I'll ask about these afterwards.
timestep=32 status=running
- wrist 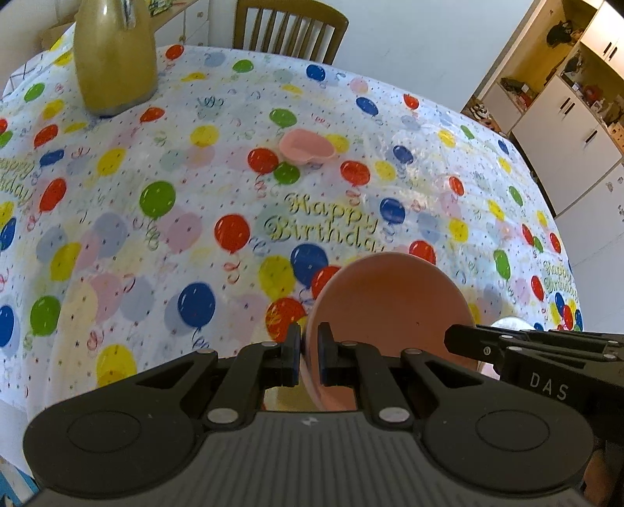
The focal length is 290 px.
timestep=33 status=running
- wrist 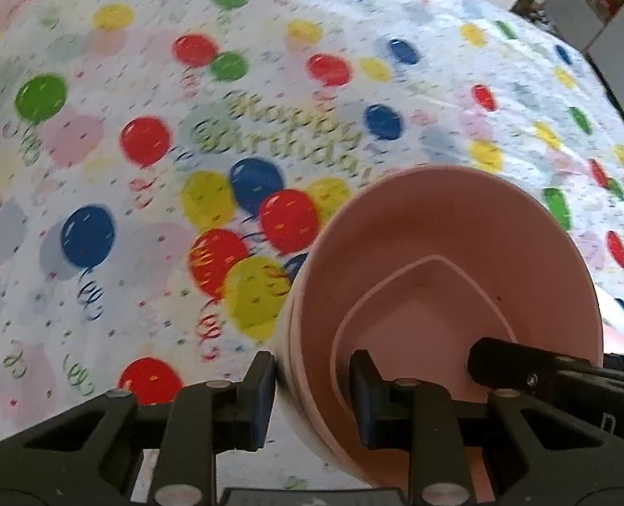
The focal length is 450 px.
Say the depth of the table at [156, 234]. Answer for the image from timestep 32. Roughly 288 mm.
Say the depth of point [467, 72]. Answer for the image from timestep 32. Roughly 1034 mm from the viewpoint.
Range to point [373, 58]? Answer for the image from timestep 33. It's about 447 mm away.
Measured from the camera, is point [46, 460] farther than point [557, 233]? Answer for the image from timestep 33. No
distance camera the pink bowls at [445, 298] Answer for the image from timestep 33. Its depth is about 166 mm.
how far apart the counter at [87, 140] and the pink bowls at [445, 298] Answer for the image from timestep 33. Straight line: 274 mm.
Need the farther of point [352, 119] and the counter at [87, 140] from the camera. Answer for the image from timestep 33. Point [352, 119] is the more distant one.
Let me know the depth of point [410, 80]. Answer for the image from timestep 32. I'd say 1131 mm.
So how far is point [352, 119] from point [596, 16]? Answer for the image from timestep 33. ~2840 mm
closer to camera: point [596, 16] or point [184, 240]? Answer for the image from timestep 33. Point [184, 240] sits closer.
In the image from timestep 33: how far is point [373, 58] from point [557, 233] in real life Approximately 362 mm.
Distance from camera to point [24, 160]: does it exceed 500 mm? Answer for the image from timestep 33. No
